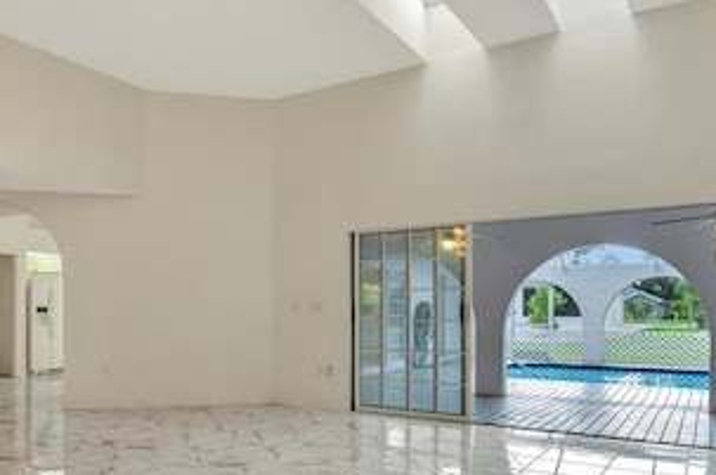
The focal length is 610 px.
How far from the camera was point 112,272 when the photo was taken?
23.3 feet

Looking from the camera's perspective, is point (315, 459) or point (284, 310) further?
point (284, 310)

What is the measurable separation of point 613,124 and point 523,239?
12.5 feet

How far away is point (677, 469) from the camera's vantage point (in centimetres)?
527

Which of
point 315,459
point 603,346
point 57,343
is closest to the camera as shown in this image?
point 315,459

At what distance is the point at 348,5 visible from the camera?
228 inches

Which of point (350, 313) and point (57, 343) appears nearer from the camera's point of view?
point (350, 313)

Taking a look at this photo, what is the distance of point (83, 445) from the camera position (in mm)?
4869

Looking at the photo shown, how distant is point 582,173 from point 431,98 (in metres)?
1.72

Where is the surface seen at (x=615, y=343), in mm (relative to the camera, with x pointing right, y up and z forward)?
(6215, -2835, 17422)

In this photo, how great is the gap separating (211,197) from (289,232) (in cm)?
108

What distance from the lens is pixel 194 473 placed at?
164 inches

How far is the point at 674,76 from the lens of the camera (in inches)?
250

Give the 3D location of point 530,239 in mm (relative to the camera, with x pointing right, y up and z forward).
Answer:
(2402, -108, 10112)

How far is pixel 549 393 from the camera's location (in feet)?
35.3

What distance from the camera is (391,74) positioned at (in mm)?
7435

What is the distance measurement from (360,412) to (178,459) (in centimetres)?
303

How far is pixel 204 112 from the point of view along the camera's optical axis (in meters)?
7.71

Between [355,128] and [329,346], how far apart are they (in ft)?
8.46

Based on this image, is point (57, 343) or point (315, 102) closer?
point (315, 102)

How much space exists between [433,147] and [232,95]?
2.57 metres

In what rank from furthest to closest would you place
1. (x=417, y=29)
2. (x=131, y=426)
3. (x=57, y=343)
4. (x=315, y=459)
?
(x=57, y=343)
(x=417, y=29)
(x=131, y=426)
(x=315, y=459)

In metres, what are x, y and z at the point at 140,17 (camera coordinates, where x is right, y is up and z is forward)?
(-2.01, 2.00, 5.56)
